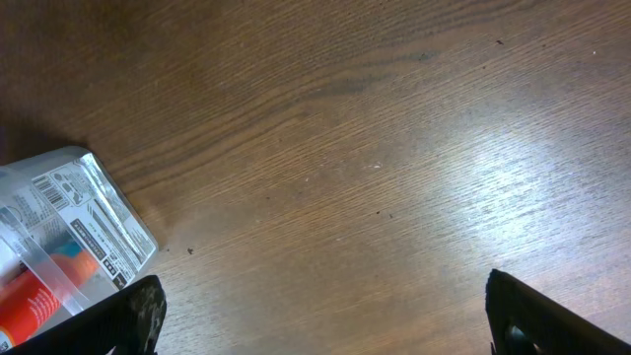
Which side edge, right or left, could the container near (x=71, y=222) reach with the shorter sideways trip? left
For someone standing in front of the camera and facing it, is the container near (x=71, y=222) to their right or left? right
